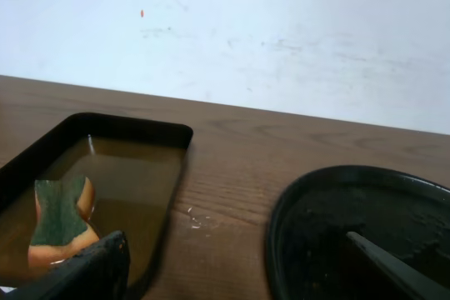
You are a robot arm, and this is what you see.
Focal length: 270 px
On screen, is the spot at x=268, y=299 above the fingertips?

No.

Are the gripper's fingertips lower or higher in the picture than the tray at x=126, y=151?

Lower.

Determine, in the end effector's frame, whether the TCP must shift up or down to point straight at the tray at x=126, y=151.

Down.

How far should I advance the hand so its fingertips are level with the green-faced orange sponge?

11.6 cm.

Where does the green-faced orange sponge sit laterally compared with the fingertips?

15.5 cm to the left.

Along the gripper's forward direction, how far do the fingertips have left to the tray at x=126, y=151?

29.6 cm.

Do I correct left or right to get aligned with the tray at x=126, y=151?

Left.

